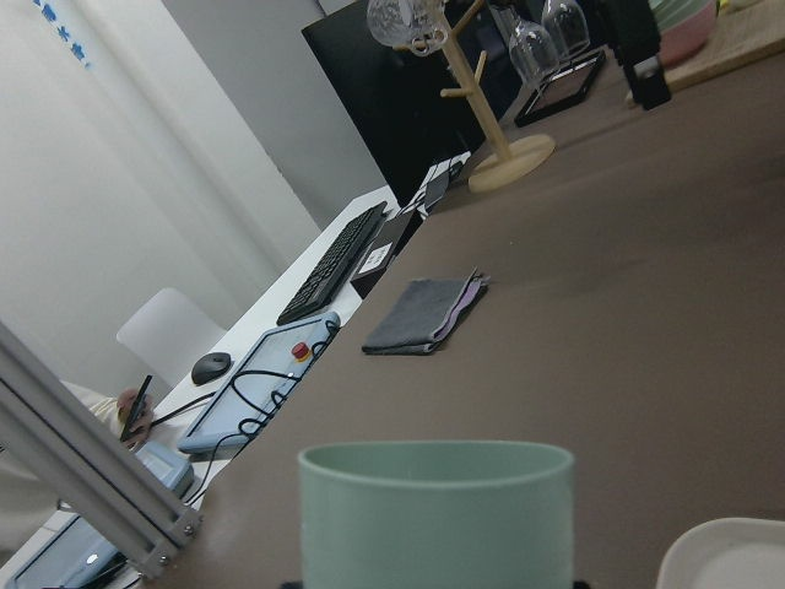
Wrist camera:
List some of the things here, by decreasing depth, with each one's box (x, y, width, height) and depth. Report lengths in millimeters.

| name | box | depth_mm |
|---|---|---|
| black keyboard | [277, 202, 109, 123] | 1252 |
| black computer mouse | [191, 352, 41, 33] | 1141 |
| gray folded cloth | [362, 270, 125, 85] | 669 |
| white plate | [656, 518, 129, 71] | 269 |

